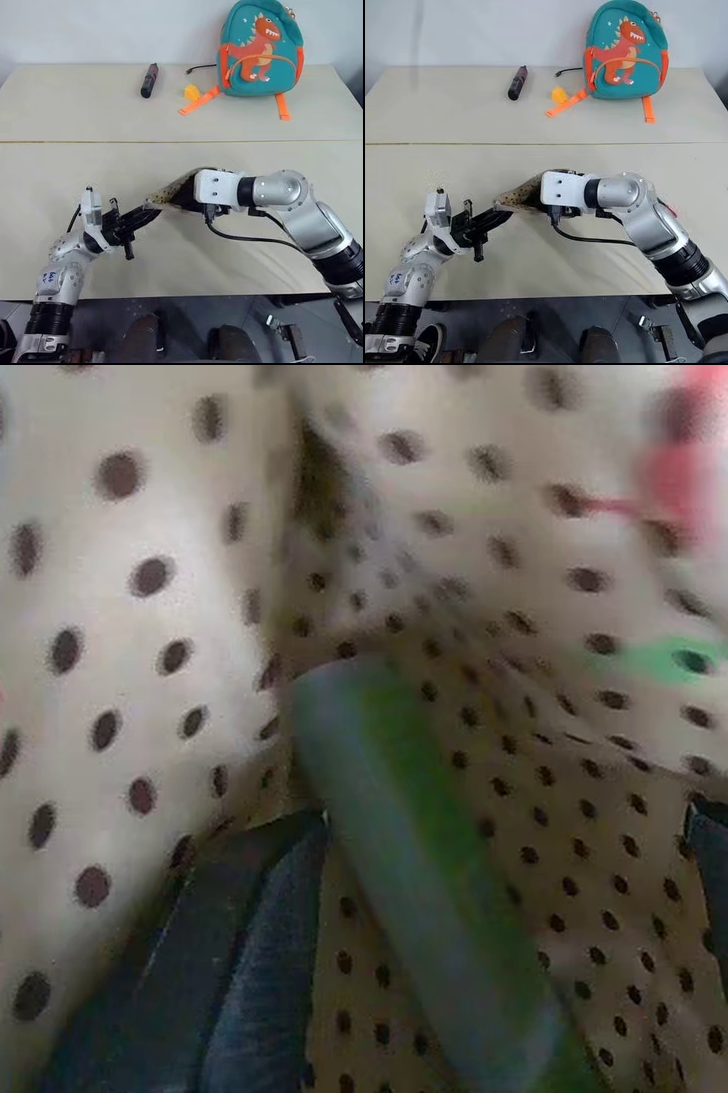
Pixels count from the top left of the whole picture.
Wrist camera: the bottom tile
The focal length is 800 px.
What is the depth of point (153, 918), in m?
0.074
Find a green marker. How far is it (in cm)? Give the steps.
Position in the image: (448, 928)
Edges: (411, 990), (528, 933)
Size in the image = sqrt((528 - 411)^2 + (990 - 933)^2) = 130 px
Real size: about 1.9 cm
Distance from the camera = focal length * real size / size in the image = 800 * 1.9 / 130 = 11.7 cm
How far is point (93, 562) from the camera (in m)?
0.063
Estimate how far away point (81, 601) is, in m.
0.063
